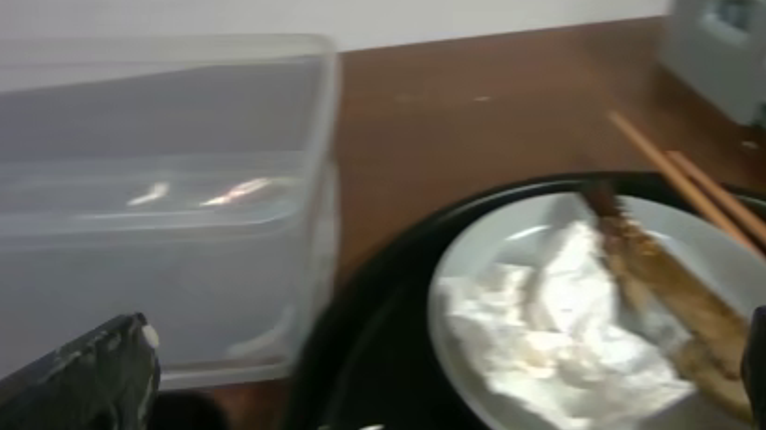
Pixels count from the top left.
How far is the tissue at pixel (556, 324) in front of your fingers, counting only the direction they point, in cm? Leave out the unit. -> 14
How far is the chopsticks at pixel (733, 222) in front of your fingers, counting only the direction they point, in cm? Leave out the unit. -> 24
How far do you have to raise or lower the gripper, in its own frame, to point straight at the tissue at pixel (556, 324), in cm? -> down by 13
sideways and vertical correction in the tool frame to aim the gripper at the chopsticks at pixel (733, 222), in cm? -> right by 17, down by 14
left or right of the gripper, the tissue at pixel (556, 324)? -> right
